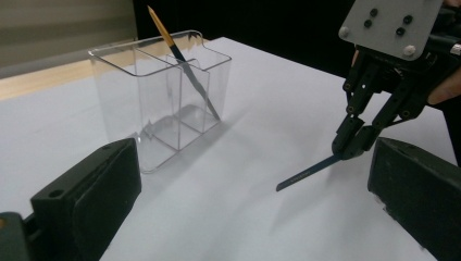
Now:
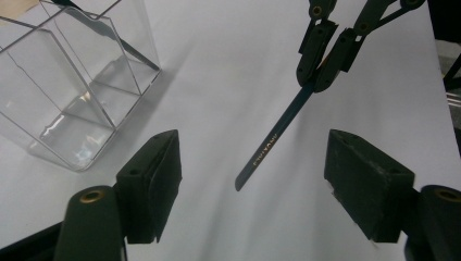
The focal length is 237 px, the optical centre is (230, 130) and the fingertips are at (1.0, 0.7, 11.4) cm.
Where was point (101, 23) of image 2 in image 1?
[202, 75]
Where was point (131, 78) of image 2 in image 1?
[198, 120]
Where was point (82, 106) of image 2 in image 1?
[159, 128]
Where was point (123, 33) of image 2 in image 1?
[211, 85]
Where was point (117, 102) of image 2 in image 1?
[184, 134]
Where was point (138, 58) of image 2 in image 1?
[209, 107]
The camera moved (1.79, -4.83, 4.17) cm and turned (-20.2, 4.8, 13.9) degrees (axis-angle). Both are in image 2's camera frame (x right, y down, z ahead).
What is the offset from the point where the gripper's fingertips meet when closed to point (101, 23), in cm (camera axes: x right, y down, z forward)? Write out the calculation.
Match in image 1: (202, 75)
Lens distortion: small
Corrected for the turn = (202, 75) rotated by (20.2, -4.8, -13.9) degrees = (149, -13)
Disparity in x = 149 − 101 = 48 px
Pixels from centre = 149 − 230 = -81 px
Depth = (focal length × move right − pixels from centre × move ahead) ÷ disparity = (237 × 1.79 − (-81) × 4.17) ÷ 48 = (424.23 − (-337.77)) ÷ 48 = 762 ÷ 48 = 15.9 cm
Right of the camera ≈ -8.8 cm
Down from the camera ≈ -7.3 cm
Offset = (right, down, depth) − fingertips = (-8.8, -7.3, 15.9) − (1.0, 0.7, 11.4) = (-9.8, -8.0, 4.5) cm
Between the fingers? no
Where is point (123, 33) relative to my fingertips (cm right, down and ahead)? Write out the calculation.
Match in image 1: (211, 85)
Lens distortion: small
Corrected for the turn = (211, 85) rotated by (20.2, -4.8, -13.9) degrees = (164, -3)
Disparity in x = 164 − 123 = 41 px
Pixels from centre = 164 − 230 = -66 px
Depth = (focal length × move right − pixels from centre × move ahead) ÷ disparity = (237 × 1.79 − (-66) × 4.17) ÷ 41 = (424.23 − (-275.22)) ÷ 41 = 699.45 ÷ 41 = 17.1 cm
Right of the camera ≈ -7.8 cm
Down from the camera ≈ -7.1 cm
Offset = (right, down, depth) − fingertips = (-7.8, -7.1, 17.1) − (1.0, 0.7, 11.4) = (-8.8, -7.8, 5.7) cm
Between the fingers? no
